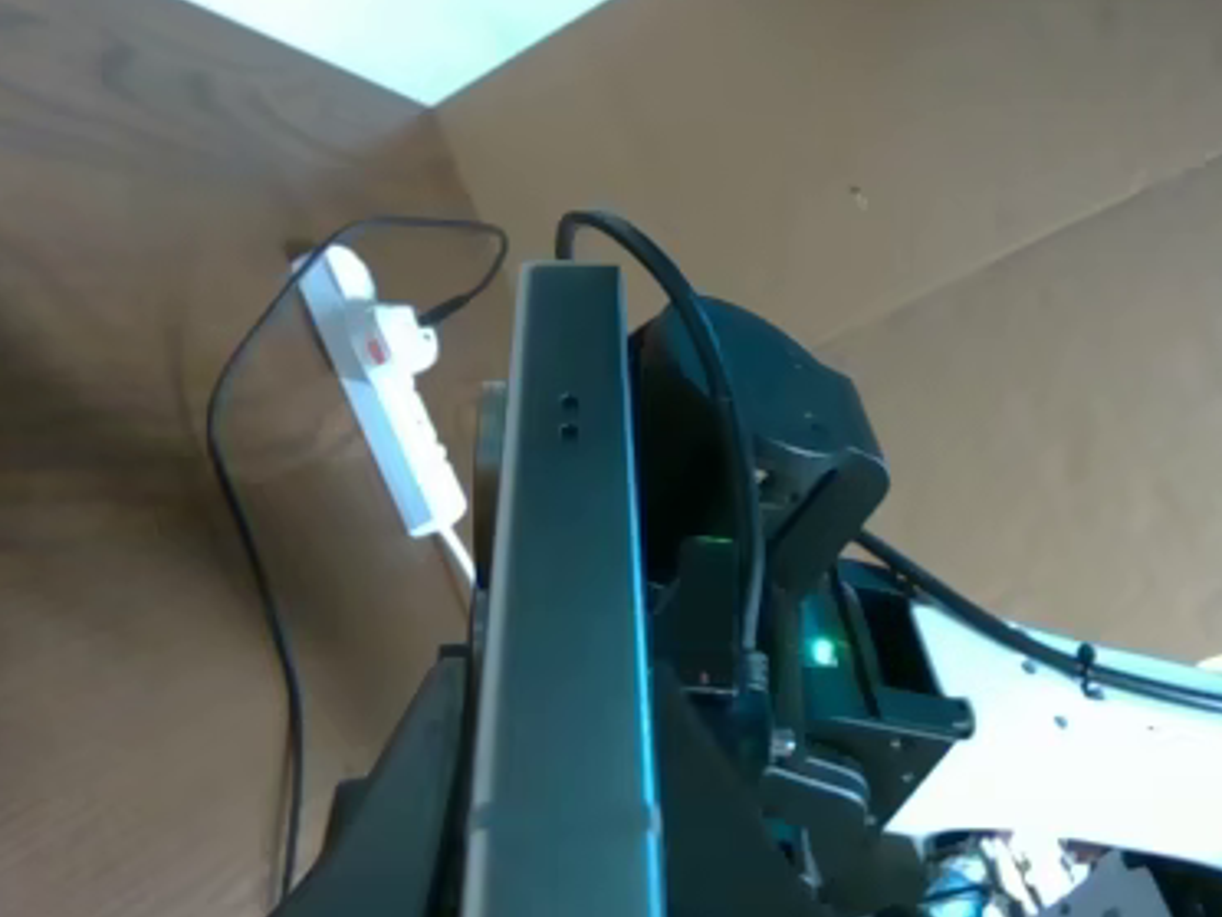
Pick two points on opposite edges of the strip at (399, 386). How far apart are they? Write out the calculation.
Real size ≈ 20.3 cm
Endpoints: (337, 248), (459, 517)
Size in pixels = sqrt((459 - 337)^2 + (517 - 248)^2) = 295 px
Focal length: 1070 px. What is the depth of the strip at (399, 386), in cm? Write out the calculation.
Depth = focal length * real size / size in pixels = 1070 * 20.3 / 295 = 73.6 cm
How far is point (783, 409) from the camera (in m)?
0.255
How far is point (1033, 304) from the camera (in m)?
0.972
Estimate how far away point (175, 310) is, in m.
0.588
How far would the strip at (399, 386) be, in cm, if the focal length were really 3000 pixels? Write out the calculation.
Depth = focal length * real size / size in pixels = 3000 * 20.3 / 295 = 206.4 cm
